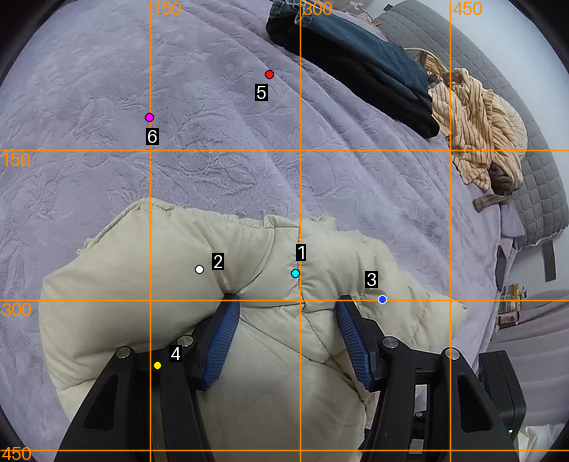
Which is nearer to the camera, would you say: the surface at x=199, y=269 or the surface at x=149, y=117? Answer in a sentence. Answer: I'd say the surface at x=199, y=269.
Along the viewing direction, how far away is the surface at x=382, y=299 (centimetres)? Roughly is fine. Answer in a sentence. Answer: It's roughly 11 centimeters from the lens.
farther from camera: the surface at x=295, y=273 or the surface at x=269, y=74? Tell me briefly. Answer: Probably the surface at x=269, y=74.
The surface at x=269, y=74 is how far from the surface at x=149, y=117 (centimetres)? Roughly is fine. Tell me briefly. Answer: Roughly 17 centimeters.
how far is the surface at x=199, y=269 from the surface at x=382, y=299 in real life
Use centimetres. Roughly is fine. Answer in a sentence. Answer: It comes to 9 centimeters.
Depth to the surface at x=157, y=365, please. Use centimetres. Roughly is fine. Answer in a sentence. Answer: The camera is 6 centimeters from the surface at x=157, y=365.
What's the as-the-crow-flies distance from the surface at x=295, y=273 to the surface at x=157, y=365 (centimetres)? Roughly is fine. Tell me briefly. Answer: 8 centimeters
